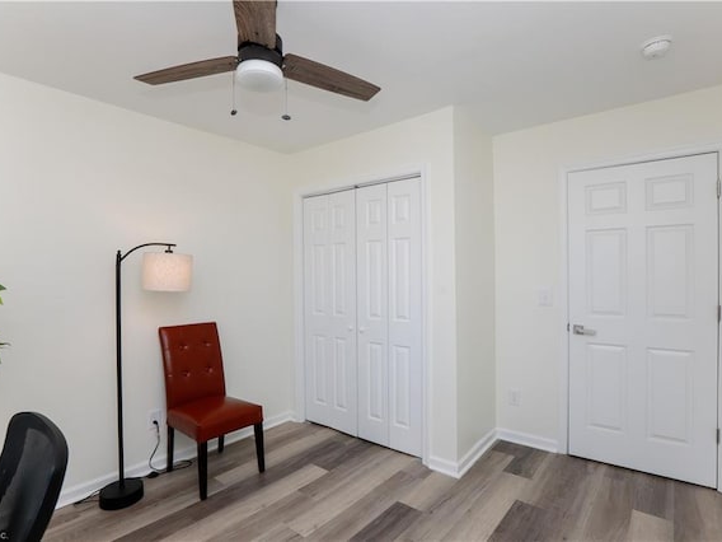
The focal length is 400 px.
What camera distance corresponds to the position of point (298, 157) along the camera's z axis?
3712mm

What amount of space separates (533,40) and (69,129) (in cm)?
266

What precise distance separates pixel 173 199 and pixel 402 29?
1.99 metres

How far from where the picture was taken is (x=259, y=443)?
106 inches

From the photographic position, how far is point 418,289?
2926 millimetres

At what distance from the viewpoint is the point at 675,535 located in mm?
1985

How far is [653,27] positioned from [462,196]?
130 cm

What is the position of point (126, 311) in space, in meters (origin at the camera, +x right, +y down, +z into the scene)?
(-1.56, 0.27, 2.69)

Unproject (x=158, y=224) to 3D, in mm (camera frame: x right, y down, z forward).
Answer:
(-1429, -328, 2854)

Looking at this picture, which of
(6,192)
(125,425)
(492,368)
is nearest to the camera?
(6,192)

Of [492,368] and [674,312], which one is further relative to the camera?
[492,368]

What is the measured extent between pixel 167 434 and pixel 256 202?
191cm

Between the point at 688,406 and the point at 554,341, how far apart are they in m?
0.84

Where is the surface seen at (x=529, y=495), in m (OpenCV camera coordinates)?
(1.02, 1.36, 2.39)

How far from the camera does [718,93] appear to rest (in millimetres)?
2341

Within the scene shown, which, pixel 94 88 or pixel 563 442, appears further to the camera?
pixel 563 442

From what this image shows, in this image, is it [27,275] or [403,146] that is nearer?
[27,275]

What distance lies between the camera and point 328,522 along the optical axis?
220 cm

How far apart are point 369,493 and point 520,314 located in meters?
1.71

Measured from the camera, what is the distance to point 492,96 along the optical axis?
2503 mm

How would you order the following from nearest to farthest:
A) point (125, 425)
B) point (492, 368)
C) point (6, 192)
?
point (6, 192), point (125, 425), point (492, 368)

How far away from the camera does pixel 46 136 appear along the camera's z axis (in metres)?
2.37

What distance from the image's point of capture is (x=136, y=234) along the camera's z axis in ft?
9.02
